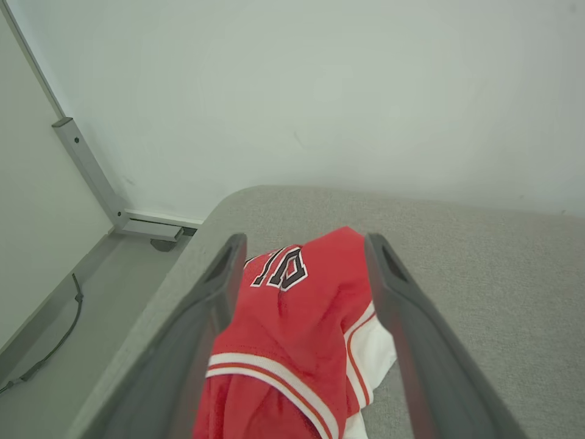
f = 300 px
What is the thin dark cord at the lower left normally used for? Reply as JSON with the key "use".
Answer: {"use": "carrying power or signals"}
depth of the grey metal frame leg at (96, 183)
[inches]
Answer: 27.9 inches
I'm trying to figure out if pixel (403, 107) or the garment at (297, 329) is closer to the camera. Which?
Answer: The garment at (297, 329)
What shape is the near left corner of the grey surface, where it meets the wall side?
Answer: It is a rounded corner.
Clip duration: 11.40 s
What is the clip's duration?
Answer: 11.40 s
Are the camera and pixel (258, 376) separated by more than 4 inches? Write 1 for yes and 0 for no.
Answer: 1
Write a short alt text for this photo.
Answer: Gripper over crumpled red jersey
